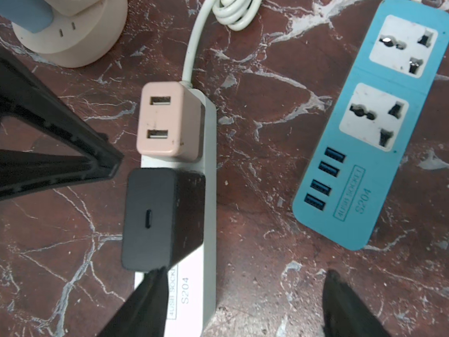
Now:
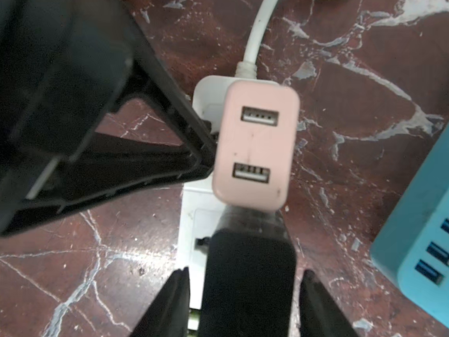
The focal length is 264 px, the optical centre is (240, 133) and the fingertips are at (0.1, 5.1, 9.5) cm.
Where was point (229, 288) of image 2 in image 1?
[133, 201]
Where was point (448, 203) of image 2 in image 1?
[321, 149]
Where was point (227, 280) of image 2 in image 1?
[132, 197]
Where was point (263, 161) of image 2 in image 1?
[163, 126]
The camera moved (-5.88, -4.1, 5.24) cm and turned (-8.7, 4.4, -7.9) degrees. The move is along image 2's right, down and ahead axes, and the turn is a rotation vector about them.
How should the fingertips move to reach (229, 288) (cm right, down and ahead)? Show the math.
Same point in image 1: (133, 201)
Lens distortion: small
With the camera's turn undone = (133, 201) rotated by (8.7, -4.4, 7.9) degrees = (106, 145)
Disparity in y = 145 − 288 = -143 px
Pixels from centre = 145 − 133 = 12 px
Depth = (focal length × move down − pixels from centre × move ahead) ÷ disparity = (264 × (-4.1) − 12 × 5.24) ÷ (-143) = (-1082.4 − 62.88) ÷ (-143) = -1145.28 ÷ (-143) = 8.0 cm
Right of the camera ≈ -0.4 cm
Down from the camera ≈ 4.4 cm
Offset = (right, down, depth) − fingertips = (-0.4, 4.4, 8.0) − (0.1, 5.1, 9.5) = (-0.5, -0.7, -1.5) cm
Would closing now pinch that exact spot? maybe
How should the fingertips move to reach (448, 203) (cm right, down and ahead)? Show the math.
Same point in image 1: (321, 149)
Lens distortion: small
With the camera's turn undone = (321, 149) rotated by (8.7, -4.4, 7.9) degrees = (299, 118)
Disparity in x = 299 − 448 = -149 px
Pixels from centre = 299 − 240 = 59 px
Depth = (focal length × move right − pixels from centre × move ahead) ÷ disparity = (264 × (-5.88) − 59 × 5.24) ÷ (-149) = (-1552.32 − 309.16) ÷ (-149) = -1861.48 ÷ (-149) = 12.5 cm
Right of the camera ≈ 9.9 cm
Down from the camera ≈ 3.1 cm
Offset = (right, down, depth) − fingertips = (9.9, 3.1, 12.5) − (0.1, 5.1, 9.5) = (9.8, -2.0, 3.0) cm
Would closing now pinch that exact spot? no
